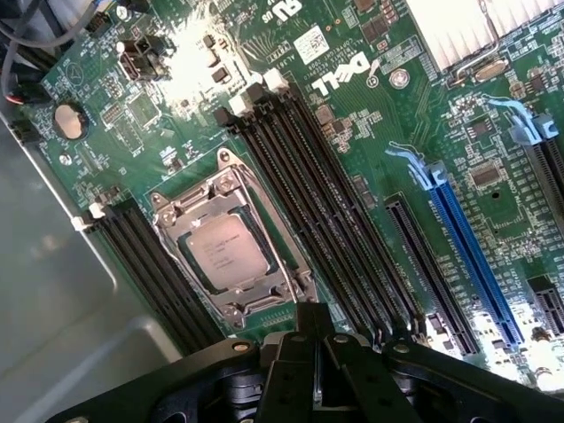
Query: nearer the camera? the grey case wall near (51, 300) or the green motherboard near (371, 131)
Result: I'd say the green motherboard.
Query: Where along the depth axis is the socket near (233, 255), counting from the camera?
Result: Somewhere near 7.8 inches.
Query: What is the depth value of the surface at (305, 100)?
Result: Depth: 6.5 inches.
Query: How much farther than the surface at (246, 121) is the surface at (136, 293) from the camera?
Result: 3.3 inches.
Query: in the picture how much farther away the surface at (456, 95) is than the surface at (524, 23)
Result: It's 0.8 inches farther away.
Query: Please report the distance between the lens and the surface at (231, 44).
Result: 6.6 inches or so.
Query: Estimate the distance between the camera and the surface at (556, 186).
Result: Close to 5.6 inches.
